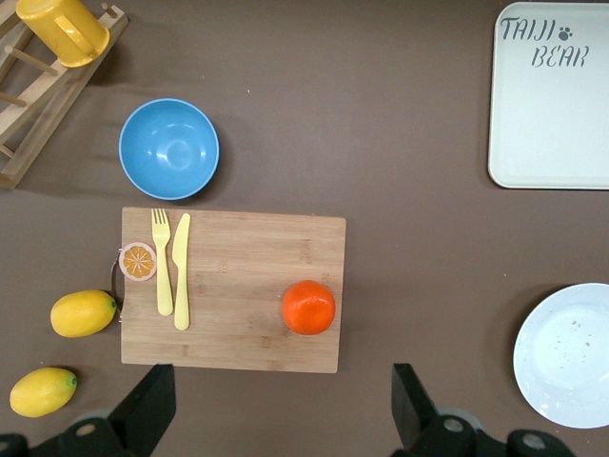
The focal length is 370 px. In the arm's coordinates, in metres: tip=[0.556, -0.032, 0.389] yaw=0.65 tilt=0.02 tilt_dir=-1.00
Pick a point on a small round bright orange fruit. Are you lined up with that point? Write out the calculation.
Small round bright orange fruit: at (309, 305)
Spot straight below the gripper: (301, 246)
Gap right in the picture ≈ 0.011 m
Gap up in the picture ≈ -0.068 m
Picture right, in the arm's axes = (cos(yaw), sin(yaw)) = (cos(0.65), sin(0.65)) = (0.796, 0.605)
Picture up, in the arm's axes = (-sin(yaw), cos(yaw)) = (-0.605, 0.796)
Move = gap right × picture right + gap up × picture up = 0.011 × (0.796, 0.605) + (-0.068) × (-0.605, 0.796) = (0.050, -0.047) m
Target = tip + move = (0.556, -0.032) + (0.050, -0.047) = (0.606, -0.079) m
Length of the move = √(0.050² + (-0.047)²) = 0.069 m
Lined up (within 0.02 m)? 0.069 ≥ 0.02, so no
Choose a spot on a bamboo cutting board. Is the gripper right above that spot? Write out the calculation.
Bamboo cutting board: at (245, 256)
Spot straight below the gripper: (301, 246)
Gap right in the picture ≈ -0.082 m
Gap up in the picture ≈ -0.013 m
Picture right, in the arm's axes = (cos(yaw), sin(yaw)) = (cos(0.65), sin(0.65)) = (0.796, 0.605)
Picture up, in the arm's axes = (-sin(yaw), cos(yaw)) = (-0.605, 0.796)
Move = gap right × picture right + gap up × picture up = -0.082 × (0.796, 0.605) + (-0.013) × (-0.605, 0.796) = (-0.057, -0.060) m
Target = tip + move = (0.556, -0.032) + (-0.057, -0.060) = (0.499, -0.092) m
Length of the move = √((-0.057)² + (-0.060)²) = 0.083 m
Lined up (within 0.02 m)? 0.083 ≥ 0.02, so no
